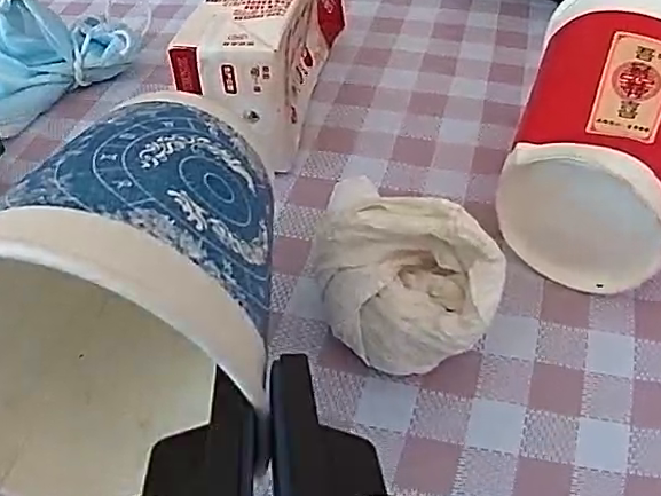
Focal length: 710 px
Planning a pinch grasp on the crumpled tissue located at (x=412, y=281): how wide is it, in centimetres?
About 5.0 cm, judging by the image.

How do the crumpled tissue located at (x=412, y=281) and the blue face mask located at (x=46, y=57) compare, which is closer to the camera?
the crumpled tissue

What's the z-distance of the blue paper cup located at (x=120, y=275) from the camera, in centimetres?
Roughly 10.1 cm.

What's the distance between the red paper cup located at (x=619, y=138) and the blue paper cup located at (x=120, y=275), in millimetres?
approx 133 mm

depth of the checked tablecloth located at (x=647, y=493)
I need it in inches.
Depth: 5.6 in.

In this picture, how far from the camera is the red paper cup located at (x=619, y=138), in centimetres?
Estimated at 16.5 cm.

